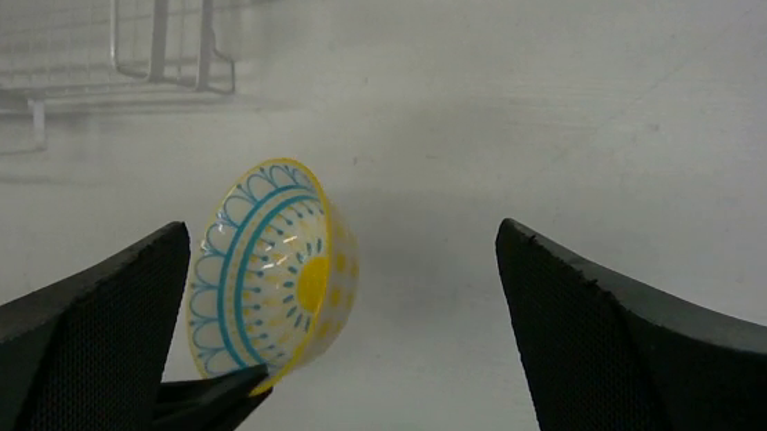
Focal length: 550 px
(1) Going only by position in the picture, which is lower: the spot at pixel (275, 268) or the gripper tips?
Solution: In the picture, the spot at pixel (275, 268) appears lower than the gripper tips.
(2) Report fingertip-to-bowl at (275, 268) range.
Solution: About 6.9 inches straight-line.
